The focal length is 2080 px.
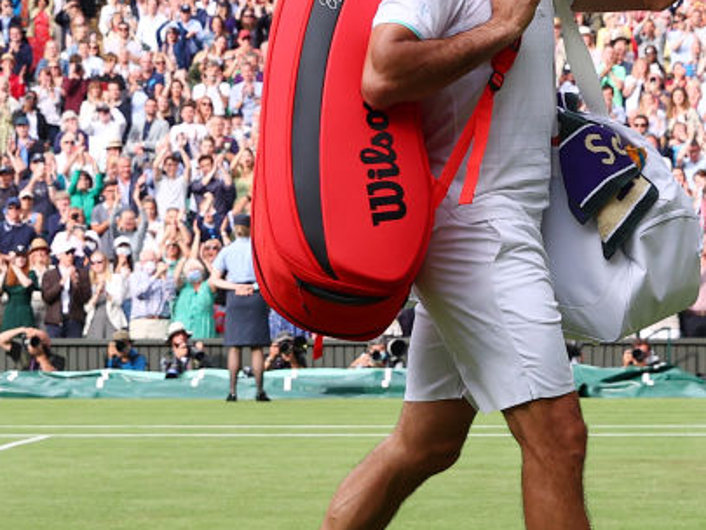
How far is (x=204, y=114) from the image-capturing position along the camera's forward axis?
27041 mm

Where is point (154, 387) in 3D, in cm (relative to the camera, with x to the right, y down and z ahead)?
(-207, 129, 2213)

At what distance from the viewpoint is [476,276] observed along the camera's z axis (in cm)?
501

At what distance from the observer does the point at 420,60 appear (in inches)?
191

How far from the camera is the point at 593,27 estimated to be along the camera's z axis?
94.5ft

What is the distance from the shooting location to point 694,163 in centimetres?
2434

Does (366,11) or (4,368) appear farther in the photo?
(4,368)

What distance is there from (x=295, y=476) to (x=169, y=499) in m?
1.44

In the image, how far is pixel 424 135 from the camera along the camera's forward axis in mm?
5140

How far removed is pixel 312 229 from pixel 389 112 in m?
0.35

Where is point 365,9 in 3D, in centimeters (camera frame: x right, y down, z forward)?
(3, -62, 509)

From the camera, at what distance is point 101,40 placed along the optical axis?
30.6 m

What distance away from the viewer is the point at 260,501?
10.9 metres

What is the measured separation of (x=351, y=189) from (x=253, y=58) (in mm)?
23938

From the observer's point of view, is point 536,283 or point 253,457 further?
point 253,457

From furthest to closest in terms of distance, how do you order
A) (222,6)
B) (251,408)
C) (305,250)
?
(222,6) → (251,408) → (305,250)

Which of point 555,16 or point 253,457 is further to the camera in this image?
point 253,457

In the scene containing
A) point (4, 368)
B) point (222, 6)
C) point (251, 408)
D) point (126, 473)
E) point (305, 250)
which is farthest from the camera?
point (222, 6)

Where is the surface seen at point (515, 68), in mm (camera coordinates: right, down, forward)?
(397, -482, 5103)

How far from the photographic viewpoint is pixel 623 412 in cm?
1829

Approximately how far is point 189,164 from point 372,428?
34.1 feet

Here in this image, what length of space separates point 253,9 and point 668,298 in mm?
25458

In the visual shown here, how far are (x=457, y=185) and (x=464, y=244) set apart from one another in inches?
5.8
